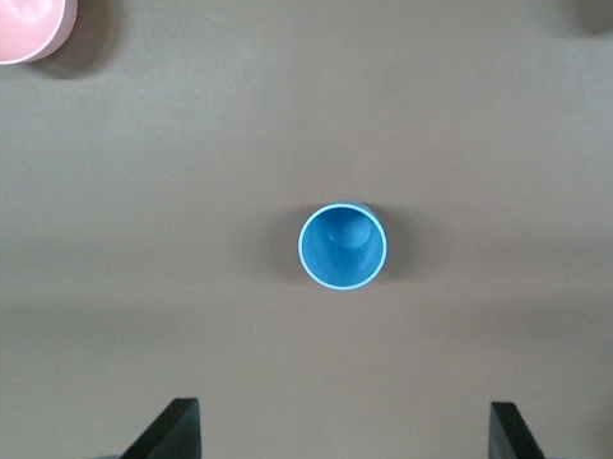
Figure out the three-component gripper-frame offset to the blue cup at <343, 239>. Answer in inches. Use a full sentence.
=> Relative to the jaws and in their own frame, the blue cup at <343, 239> is 1.1 in to the left, 0.4 in up and 15.2 in forward.
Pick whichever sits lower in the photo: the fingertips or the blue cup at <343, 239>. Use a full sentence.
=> The fingertips are lower in the photo.
